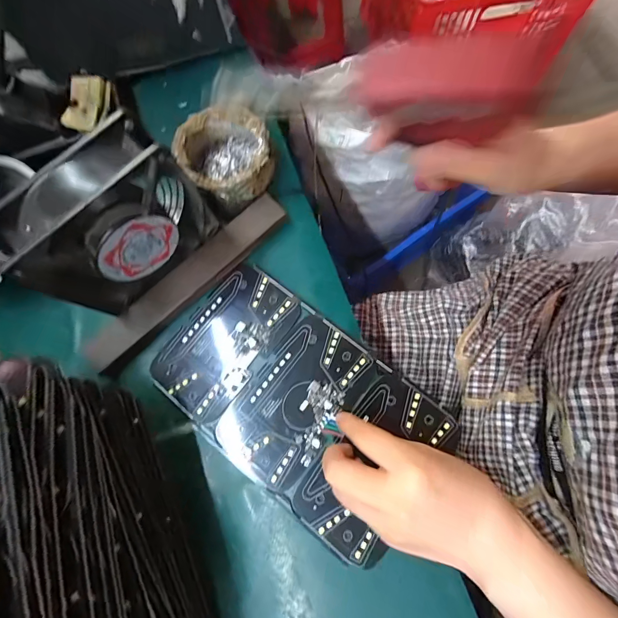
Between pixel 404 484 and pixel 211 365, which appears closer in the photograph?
pixel 404 484

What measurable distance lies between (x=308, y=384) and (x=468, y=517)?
0.136 m

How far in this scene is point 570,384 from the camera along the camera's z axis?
206mm

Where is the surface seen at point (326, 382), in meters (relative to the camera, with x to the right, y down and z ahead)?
(0.015, 0.060, 0.268)

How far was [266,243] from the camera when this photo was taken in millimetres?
297

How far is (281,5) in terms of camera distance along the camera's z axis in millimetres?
1267

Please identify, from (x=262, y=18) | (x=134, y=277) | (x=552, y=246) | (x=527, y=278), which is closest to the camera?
(x=134, y=277)

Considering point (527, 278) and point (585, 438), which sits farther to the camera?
point (527, 278)

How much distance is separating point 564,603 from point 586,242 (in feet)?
2.763

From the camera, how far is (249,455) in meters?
0.261

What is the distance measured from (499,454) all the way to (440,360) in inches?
4.23

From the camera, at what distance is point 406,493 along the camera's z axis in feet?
0.600

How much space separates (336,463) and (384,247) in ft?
2.653

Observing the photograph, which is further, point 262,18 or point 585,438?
point 262,18

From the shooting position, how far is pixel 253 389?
27.1cm

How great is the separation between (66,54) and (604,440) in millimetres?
553

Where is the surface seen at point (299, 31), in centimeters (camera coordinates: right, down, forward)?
(-4.0, -119.6, 140.3)

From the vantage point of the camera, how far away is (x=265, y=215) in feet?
0.964

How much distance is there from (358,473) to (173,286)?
0.698ft

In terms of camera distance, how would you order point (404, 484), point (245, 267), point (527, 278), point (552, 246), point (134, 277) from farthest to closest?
point (552, 246), point (527, 278), point (245, 267), point (134, 277), point (404, 484)

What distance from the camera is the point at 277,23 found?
1.368 m

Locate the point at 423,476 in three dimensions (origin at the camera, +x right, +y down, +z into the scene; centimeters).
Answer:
(6.5, 9.4, 18.4)

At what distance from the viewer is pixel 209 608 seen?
9.42 inches
